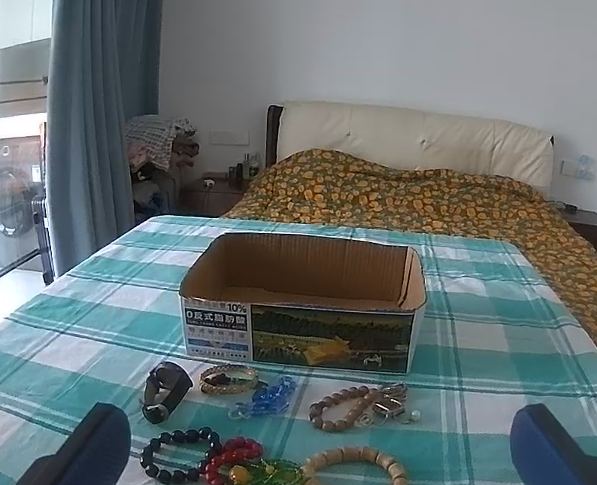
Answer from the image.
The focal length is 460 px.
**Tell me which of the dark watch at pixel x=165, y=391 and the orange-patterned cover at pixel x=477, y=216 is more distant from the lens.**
The orange-patterned cover is deeper.

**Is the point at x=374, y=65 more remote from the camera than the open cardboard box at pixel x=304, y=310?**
yep

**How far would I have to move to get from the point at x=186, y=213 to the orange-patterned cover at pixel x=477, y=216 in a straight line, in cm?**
Around 170.8 centimeters, point to point.

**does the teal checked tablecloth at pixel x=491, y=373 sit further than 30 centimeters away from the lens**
yep

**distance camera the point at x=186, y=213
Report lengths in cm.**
282.4 centimeters, roughly.

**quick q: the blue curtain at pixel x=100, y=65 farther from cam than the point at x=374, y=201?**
nope

